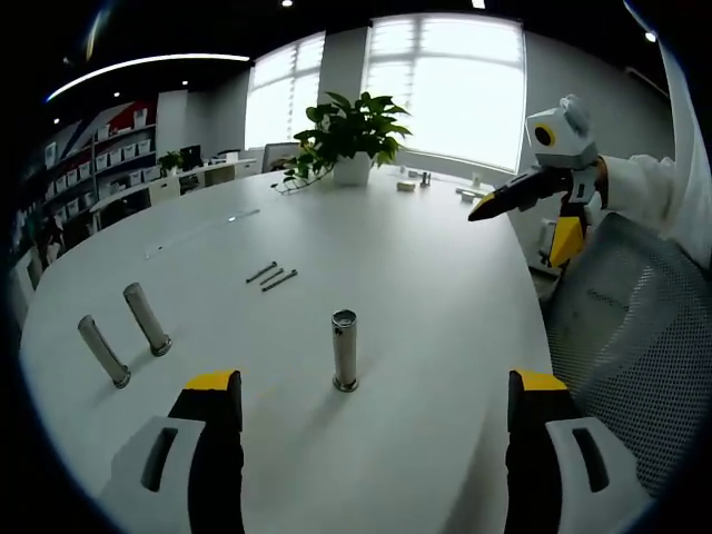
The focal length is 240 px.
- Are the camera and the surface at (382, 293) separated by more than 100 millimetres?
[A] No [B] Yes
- [B] Yes
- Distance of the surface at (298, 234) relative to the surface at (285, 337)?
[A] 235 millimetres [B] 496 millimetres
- [A] 235 millimetres
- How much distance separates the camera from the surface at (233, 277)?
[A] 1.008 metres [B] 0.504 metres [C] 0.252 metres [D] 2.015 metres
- [C] 0.252 metres
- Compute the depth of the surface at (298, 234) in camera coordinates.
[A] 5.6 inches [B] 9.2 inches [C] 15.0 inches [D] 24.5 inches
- [C] 15.0 inches
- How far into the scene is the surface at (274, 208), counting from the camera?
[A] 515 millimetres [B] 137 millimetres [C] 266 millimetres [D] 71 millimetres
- [A] 515 millimetres
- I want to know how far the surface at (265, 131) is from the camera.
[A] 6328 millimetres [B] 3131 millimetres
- [B] 3131 millimetres
